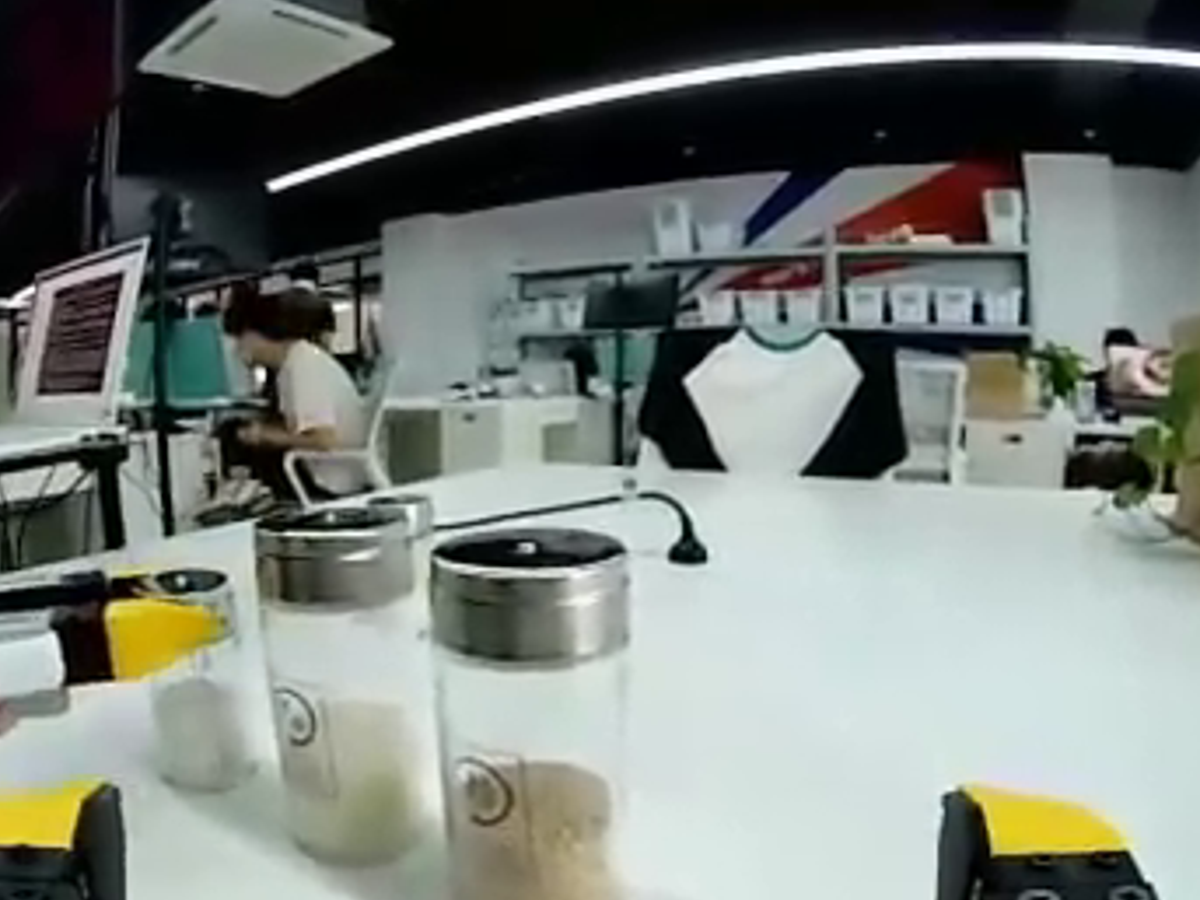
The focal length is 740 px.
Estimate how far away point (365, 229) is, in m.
5.944
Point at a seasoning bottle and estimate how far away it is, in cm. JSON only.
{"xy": [526, 604], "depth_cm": 17.3}
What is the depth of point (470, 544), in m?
0.201
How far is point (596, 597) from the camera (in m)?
0.178
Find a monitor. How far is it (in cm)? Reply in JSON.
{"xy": [85, 299], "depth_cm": 87.6}
